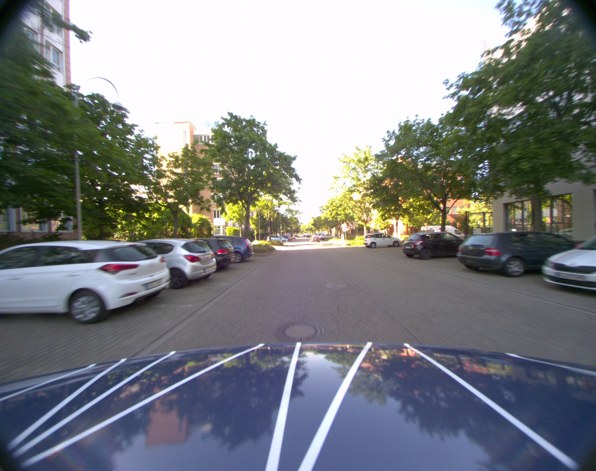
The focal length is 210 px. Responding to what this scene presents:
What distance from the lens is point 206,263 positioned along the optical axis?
6.91 metres

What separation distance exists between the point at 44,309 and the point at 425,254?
13432 mm

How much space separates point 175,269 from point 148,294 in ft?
5.73

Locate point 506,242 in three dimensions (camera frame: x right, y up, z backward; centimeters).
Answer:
(665, -14, -673)

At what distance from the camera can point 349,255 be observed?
16.6m

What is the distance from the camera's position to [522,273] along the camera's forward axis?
650 cm

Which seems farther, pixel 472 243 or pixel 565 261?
pixel 472 243

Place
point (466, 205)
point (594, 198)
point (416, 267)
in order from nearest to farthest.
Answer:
point (416, 267) → point (594, 198) → point (466, 205)

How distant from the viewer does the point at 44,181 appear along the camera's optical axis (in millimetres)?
9124

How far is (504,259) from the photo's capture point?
654 centimetres

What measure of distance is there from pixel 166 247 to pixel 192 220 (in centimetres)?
2900

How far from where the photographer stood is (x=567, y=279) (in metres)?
4.90

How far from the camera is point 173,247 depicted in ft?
20.6

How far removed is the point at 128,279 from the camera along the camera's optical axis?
4.03 meters

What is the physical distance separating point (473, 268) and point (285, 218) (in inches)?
2737

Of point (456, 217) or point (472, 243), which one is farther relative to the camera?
point (456, 217)

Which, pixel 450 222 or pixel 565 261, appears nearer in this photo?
pixel 565 261

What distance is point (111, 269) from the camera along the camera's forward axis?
153 inches

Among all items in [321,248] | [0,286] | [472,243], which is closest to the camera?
[0,286]

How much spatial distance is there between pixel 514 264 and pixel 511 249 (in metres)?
0.48

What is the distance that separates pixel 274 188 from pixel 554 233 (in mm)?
23390

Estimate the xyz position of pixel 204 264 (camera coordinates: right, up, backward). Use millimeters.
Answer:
(-3046, -863, -6764)

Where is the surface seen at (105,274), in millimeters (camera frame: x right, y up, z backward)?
(-3505, -670, -3794)
